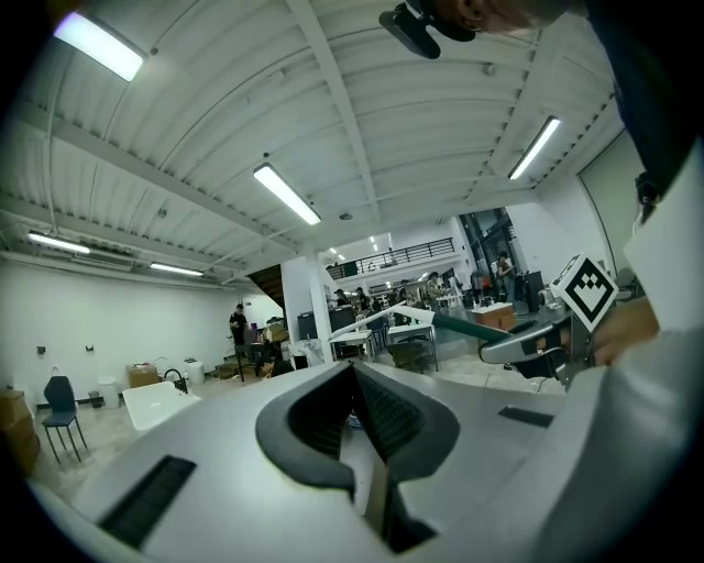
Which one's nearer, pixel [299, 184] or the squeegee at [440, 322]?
That would be the squeegee at [440, 322].

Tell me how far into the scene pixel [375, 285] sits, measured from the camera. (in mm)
The camera is 4719 mm from pixel [375, 285].

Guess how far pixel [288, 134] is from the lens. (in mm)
I'd estimate 1239 mm.

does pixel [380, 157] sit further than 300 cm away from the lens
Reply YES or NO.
NO

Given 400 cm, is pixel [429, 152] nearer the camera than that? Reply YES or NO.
YES

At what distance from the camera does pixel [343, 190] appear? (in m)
Roughly 2.285 m from the viewpoint.

